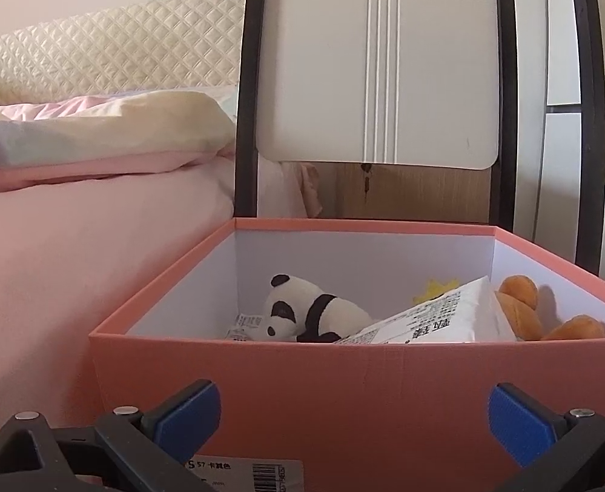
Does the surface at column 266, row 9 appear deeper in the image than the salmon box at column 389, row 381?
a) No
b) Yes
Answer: b
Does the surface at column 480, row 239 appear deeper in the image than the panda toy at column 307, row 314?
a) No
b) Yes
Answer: b
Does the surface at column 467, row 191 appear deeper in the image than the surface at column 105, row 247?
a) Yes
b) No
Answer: a
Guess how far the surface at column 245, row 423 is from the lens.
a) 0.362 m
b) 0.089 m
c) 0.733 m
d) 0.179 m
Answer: d
